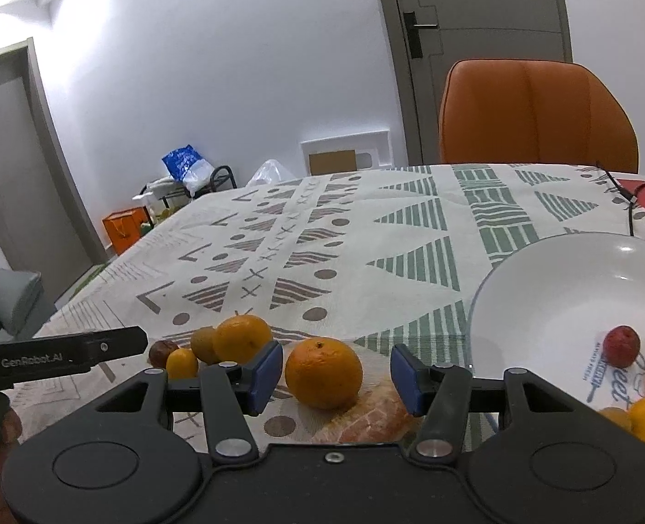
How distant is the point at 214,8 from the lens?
139.5 centimetres

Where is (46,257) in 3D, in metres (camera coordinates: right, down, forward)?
(-2.129, -0.042, 2.001)

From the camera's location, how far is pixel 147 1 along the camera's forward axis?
4.614 ft

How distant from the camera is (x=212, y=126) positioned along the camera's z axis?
180.3 cm

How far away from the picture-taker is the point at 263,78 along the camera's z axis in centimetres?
158.1

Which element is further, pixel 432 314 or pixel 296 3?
pixel 296 3

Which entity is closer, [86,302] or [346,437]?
[346,437]

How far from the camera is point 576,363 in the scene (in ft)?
0.493

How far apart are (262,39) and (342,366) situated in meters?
1.781

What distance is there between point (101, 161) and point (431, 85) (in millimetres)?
2331

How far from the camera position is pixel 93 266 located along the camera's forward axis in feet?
7.967

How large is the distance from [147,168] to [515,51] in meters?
2.289

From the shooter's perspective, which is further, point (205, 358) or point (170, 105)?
point (170, 105)

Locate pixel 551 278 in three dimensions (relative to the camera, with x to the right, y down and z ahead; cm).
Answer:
(15.0, 1.0, 18.9)

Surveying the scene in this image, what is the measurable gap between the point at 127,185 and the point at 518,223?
2.564 m

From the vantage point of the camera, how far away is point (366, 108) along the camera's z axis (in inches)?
60.77

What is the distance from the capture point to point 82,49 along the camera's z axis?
1.647 m
